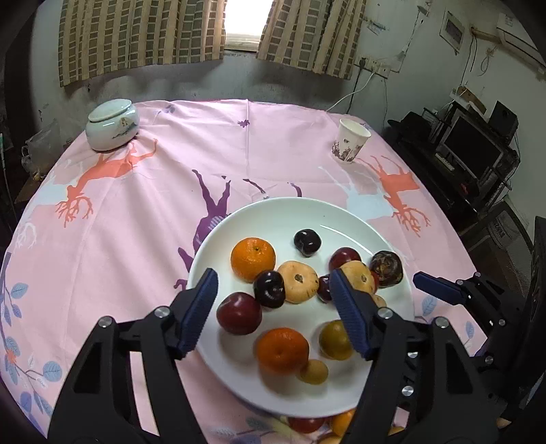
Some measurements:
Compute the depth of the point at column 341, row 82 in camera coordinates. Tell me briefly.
Maybe 92.8 centimetres.
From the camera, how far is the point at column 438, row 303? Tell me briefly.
Roughly 22.5 centimetres from the viewpoint.
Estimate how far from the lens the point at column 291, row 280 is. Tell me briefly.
19.8 centimetres, roughly.
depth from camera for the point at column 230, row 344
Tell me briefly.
Close to 16.8 centimetres.
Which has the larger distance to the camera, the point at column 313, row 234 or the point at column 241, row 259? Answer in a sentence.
The point at column 313, row 234 is the farther one.
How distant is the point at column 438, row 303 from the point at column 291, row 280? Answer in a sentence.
That's roughly 24.5 centimetres.
